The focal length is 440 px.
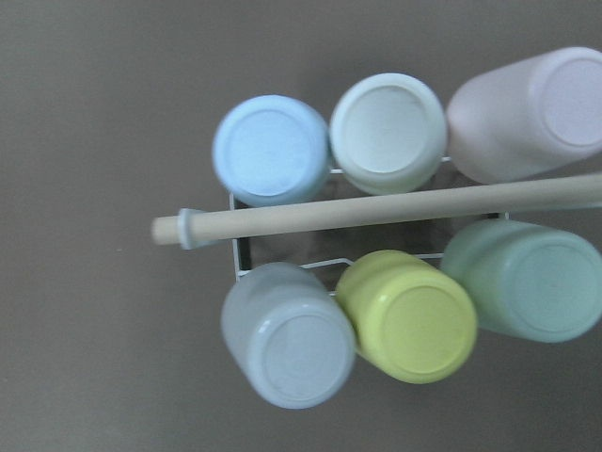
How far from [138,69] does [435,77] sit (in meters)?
0.25

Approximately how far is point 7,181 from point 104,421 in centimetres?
21.9

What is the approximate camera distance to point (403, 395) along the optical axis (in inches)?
14.65

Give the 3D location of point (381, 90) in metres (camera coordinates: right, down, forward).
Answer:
(0.040, -0.069, 0.221)

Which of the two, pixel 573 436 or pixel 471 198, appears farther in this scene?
pixel 573 436

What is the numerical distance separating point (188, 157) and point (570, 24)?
0.34 meters

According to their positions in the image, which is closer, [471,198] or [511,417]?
[471,198]

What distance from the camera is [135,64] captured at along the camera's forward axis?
1.207 feet

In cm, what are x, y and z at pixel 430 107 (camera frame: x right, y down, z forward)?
(6.5, -6.1, 22.2)

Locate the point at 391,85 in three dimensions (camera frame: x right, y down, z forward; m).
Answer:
(0.045, -0.072, 0.221)

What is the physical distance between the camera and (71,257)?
0.37m

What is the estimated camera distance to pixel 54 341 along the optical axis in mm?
370

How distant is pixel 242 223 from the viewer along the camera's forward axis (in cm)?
19.6

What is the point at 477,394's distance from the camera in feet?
1.22

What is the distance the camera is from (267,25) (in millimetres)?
368

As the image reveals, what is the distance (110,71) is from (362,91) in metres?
0.25

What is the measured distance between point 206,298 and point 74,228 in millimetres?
126

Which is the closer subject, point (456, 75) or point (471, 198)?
point (471, 198)

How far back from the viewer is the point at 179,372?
37.0cm

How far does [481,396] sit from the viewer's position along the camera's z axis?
373 millimetres

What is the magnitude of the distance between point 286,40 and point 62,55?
0.19 meters
